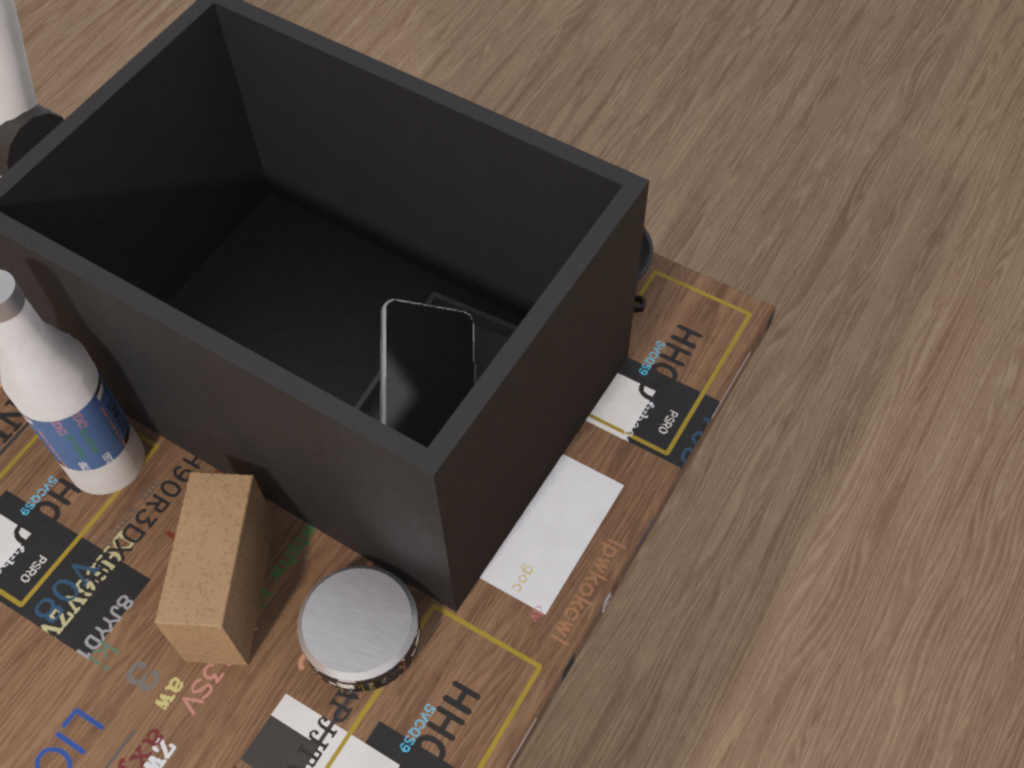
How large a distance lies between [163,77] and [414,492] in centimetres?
39.3

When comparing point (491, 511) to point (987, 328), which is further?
point (987, 328)

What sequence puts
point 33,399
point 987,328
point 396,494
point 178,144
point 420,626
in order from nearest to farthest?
point 396,494 < point 33,399 < point 420,626 < point 178,144 < point 987,328

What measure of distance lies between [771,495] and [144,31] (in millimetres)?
1596

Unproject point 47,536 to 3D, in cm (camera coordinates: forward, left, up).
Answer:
(89.1, 35.7, -11.7)

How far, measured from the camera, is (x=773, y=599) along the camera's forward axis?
68.39 inches

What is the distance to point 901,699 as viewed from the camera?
165.5 centimetres

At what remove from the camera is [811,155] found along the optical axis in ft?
7.214

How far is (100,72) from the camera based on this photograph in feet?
7.716

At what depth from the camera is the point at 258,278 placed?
101.3cm

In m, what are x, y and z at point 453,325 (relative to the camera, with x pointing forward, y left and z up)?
(0.916, 0.046, 0.046)

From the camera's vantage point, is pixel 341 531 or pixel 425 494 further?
pixel 341 531

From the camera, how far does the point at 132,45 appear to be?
94.16 inches

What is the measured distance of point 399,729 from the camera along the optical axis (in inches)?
31.83

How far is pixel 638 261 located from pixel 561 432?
0.142 metres

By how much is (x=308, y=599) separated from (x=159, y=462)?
191 millimetres

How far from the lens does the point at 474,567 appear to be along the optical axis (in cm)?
83.9
